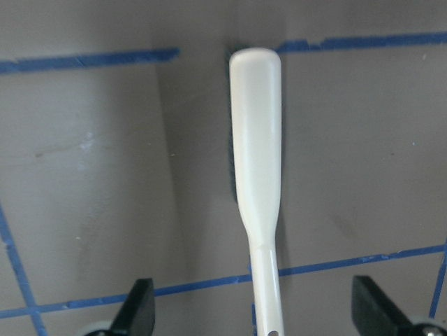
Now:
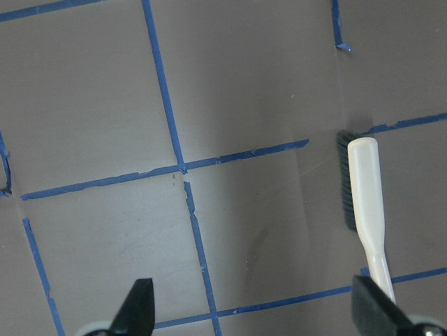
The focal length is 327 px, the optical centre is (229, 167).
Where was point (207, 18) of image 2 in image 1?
out of view
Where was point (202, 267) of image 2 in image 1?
[5, 242]
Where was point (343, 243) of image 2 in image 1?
[227, 220]
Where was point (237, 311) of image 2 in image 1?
[68, 306]
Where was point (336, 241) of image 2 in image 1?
[217, 216]
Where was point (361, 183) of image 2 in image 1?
[249, 131]
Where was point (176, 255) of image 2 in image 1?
out of view
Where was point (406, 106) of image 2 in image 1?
[340, 13]
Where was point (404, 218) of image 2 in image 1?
[317, 189]
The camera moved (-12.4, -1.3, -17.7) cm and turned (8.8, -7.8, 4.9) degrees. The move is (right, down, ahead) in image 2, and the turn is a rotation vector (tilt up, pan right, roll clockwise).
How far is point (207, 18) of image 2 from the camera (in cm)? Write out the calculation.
In image 1: out of view, so can't triangulate
Estimated depth ≈ 42.6 cm
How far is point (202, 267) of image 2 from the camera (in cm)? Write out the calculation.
In image 1: (5, 242)
Lens distortion: small
Without the rotation = (5, 242) rotated by (-8.8, 7.8, -4.9) degrees = (65, 306)
Shift in x = 65 - 202 = -137 px
Pixels from centre = 65 - 229 = -164 px
Depth = (focal length × move right - pixels from centre × move ahead) / shift = (327 × (-12.4) - (-164) × (-17.7)) / (-137) = (-4054.8 - 2902.8) / (-137) = -6957.6 / (-137) = 50.8 cm
